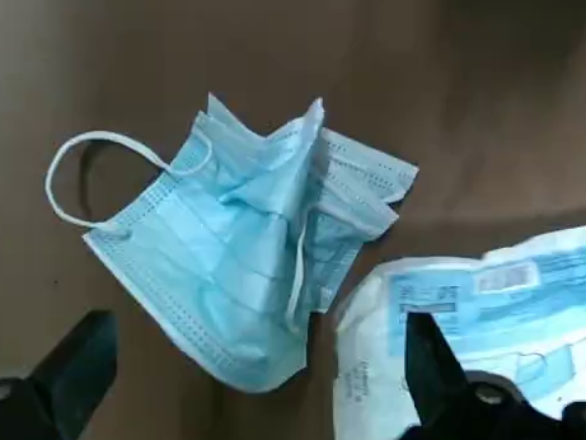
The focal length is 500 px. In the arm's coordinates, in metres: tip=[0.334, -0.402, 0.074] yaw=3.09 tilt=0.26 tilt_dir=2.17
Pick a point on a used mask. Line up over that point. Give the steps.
Used mask: at (251, 243)
Going straight down, the gripper lands at: (257, 283)
Gap right in the picture ≈ -0.001 m
Gap up in the picture ≈ 0.009 m
Picture right, in the arm's axes = (cos(yaw), sin(yaw)) = (cos(3.09), sin(3.09)) = (-0.999, 0.052)
Picture up, in the arm's axes = (-sin(yaw), cos(yaw)) = (-0.052, -0.999)
Move = gap right · picture right + gap up · picture up = -0.001 · (-0.999, 0.052) + 0.009 · (-0.052, -0.999) = (0.001, -0.009) m
Target = tip + move = (0.334, -0.402) + (0.001, -0.009) = (0.335, -0.411) m
Length of the move = √(0.001² + (-0.009)²) = 0.009 m
Lined up before the move (within 0.02 m)? 0.009 < 0.02, so yes
